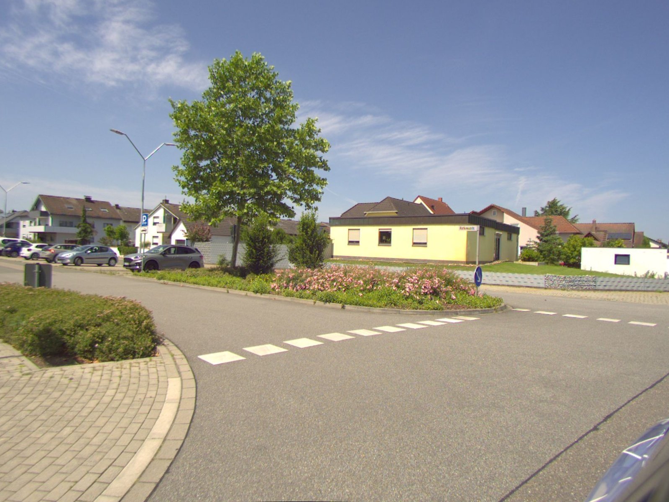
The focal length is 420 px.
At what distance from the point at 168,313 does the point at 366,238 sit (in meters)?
26.5

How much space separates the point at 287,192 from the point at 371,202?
119 feet

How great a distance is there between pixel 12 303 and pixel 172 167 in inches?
551

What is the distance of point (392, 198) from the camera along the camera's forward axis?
5329cm

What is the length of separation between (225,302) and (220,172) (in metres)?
10.2

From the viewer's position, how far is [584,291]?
20271 millimetres

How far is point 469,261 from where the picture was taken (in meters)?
30.1

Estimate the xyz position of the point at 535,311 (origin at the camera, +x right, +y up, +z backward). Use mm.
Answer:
(5535, -1610, -11961)

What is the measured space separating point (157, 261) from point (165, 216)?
41.0m

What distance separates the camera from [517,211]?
74533 millimetres

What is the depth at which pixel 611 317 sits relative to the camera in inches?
439

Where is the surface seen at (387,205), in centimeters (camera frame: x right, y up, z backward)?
(644, 546, -5194)

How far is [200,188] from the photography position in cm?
1889

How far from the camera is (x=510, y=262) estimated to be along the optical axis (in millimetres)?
33266

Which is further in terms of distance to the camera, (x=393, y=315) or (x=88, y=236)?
(x=88, y=236)

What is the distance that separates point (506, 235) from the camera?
37984mm

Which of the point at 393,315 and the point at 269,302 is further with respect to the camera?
the point at 269,302

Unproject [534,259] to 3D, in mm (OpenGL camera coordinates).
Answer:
(15731, -684, -34227)

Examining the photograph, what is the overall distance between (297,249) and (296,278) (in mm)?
2847

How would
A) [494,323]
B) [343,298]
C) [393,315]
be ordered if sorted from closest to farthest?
[494,323]
[393,315]
[343,298]

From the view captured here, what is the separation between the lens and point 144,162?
82.7 feet

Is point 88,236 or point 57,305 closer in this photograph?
point 57,305

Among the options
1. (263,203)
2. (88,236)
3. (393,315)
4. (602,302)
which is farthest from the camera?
(88,236)
